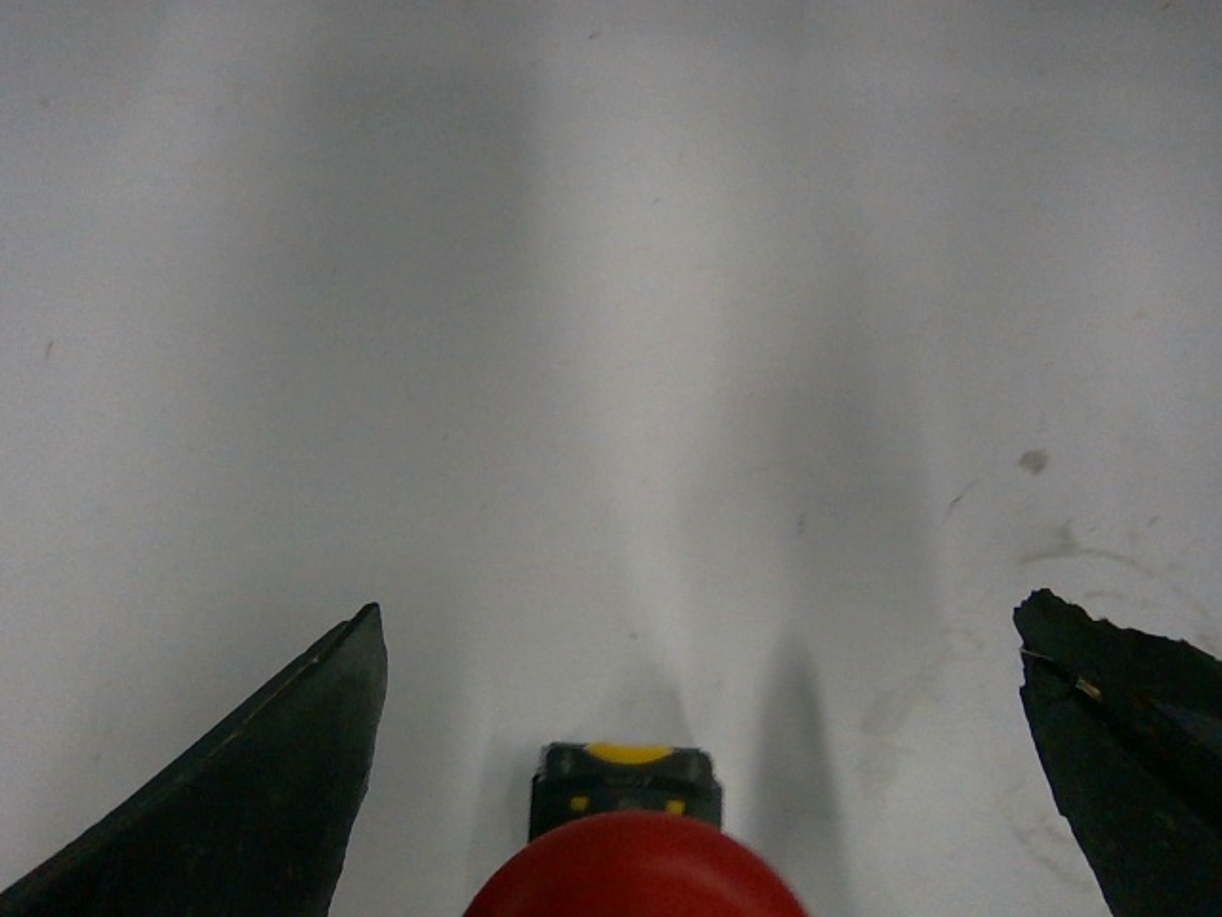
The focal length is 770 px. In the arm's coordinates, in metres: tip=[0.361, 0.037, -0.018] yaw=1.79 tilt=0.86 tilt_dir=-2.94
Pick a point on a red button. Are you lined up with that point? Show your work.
Red button: pixel (631, 868)
Where the gripper would land if lowered vertically: (677, 674)
Error right in the picture ≈ -0.009 m
Error up in the picture ≈ -0.024 m
Picture right, in the arm's axes = (cos(yaw), sin(yaw)) = (cos(1.79), sin(1.79)) = (-0.217, 0.976)
Picture up, in the arm's axes = (-sin(yaw), cos(yaw)) = (-0.976, -0.217)
Move = error right * picture right + error up * picture up = -0.009 * (-0.217, 0.976) + (-0.024) * (-0.976, -0.217) = (0.025, -0.004) m
New position = tip + move = (0.361, 0.037) + (0.025, -0.004) = (0.386, 0.033) m
Length of the move = sqrt(0.025^2 + (-0.004)^2) = 0.025 m
Lined up (within 0.02 m)? 0.025 >= 0.02, so no
